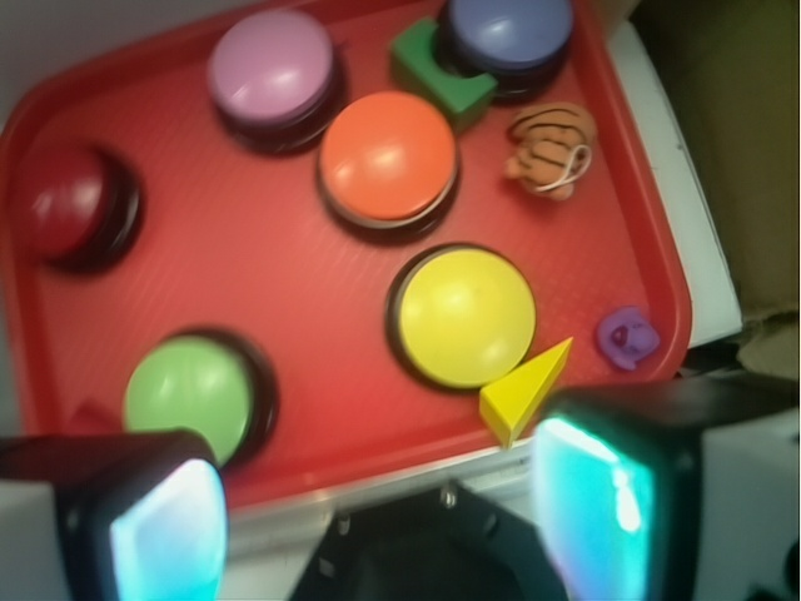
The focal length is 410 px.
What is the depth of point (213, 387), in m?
0.22
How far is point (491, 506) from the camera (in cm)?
22.4
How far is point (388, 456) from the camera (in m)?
0.24
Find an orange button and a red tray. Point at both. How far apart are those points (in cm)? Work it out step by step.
Orange button: at (388, 153), depth: about 22.3 cm
Red tray: at (240, 251), depth: about 26.0 cm
Difference across the image: about 10.4 cm
Depth difference = 26.0 - 22.3 = 3.7 cm
Distance = sqrt(difference across the image^2 + depth difference^2) = sqrt(10.4^2 + 3.7^2) = 11.0 cm
